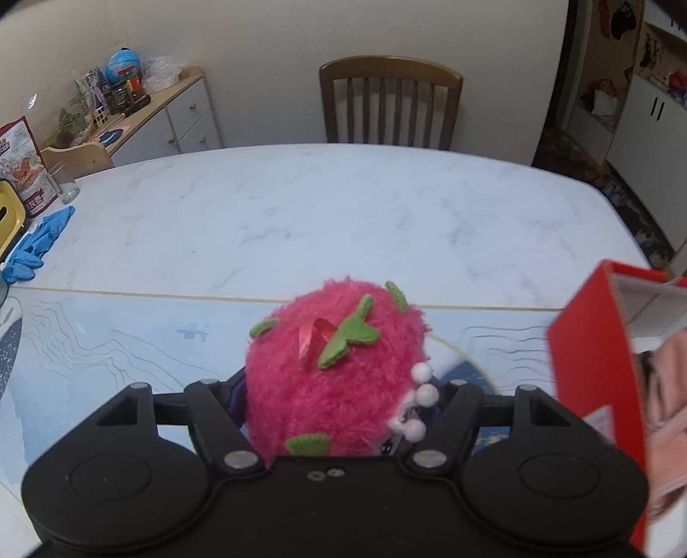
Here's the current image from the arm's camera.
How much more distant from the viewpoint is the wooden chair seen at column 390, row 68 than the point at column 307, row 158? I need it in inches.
~13.8 inches
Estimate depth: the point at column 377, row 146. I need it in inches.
~18.2 inches
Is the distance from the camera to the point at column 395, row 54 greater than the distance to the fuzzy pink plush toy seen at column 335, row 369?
Yes
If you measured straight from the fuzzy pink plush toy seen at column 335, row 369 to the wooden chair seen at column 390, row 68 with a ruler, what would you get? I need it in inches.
~39.6 inches
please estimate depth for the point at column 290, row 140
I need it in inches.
~43.8 inches
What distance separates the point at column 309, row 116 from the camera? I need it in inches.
~40.5 inches
